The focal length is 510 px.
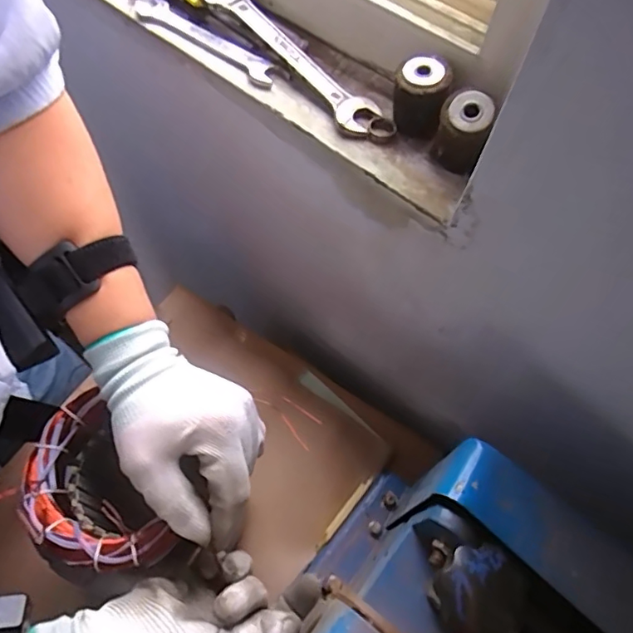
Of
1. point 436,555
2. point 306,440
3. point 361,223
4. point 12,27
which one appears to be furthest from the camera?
point 306,440

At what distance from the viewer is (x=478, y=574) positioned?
0.27 meters

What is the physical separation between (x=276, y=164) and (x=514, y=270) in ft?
0.71

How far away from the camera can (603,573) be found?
304 mm

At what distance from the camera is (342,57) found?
1.385ft

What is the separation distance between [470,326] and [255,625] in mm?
256

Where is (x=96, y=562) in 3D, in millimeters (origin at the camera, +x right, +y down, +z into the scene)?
(-140, 157, 328)

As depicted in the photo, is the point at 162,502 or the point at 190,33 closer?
the point at 162,502

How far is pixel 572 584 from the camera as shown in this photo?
297 mm

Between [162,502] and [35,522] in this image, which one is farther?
[35,522]

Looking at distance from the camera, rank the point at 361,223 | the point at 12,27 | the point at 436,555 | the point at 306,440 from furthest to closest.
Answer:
the point at 306,440 > the point at 361,223 > the point at 436,555 > the point at 12,27

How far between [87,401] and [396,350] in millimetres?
281

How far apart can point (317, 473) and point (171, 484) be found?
0.849 ft

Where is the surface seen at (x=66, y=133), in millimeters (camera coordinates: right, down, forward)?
(-153, -112, 315)

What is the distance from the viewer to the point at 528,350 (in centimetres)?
38.1

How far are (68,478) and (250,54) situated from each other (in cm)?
36.1

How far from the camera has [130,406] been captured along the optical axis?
320 millimetres

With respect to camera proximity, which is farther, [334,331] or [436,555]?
[334,331]

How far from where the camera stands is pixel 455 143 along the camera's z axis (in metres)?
0.35

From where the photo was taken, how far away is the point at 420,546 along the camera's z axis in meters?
0.34

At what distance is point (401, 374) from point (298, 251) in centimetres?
16.5

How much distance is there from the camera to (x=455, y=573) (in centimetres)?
26.9

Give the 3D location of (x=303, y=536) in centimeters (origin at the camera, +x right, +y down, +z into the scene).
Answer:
(-1.3, 21.9, 51.4)
